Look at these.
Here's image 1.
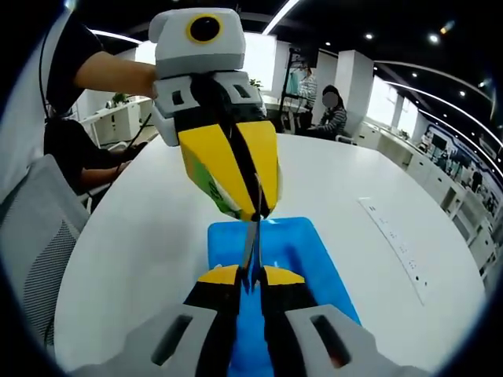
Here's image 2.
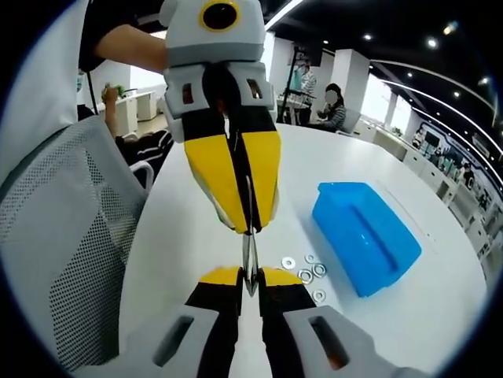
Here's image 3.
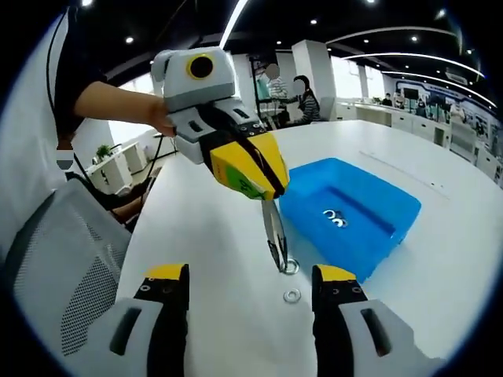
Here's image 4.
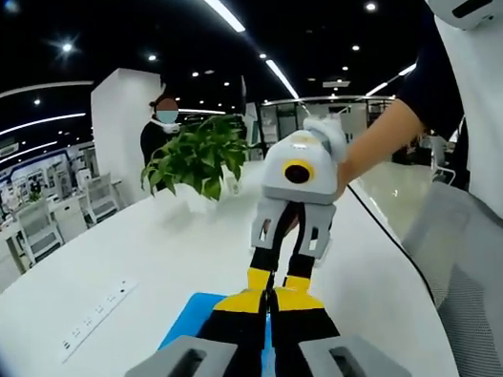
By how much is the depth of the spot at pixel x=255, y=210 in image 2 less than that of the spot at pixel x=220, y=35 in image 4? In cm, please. 253.8 centimetres
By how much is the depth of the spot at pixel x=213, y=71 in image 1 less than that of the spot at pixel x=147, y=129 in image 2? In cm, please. 247.2 centimetres
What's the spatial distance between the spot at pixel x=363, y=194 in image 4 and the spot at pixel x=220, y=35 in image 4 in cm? 336.8 centimetres
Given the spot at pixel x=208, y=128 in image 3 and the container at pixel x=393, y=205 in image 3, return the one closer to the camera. The spot at pixel x=208, y=128 in image 3
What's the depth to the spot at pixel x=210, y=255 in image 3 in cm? 18.4 centimetres
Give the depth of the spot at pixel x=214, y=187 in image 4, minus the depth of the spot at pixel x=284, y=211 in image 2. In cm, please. 40.8 centimetres
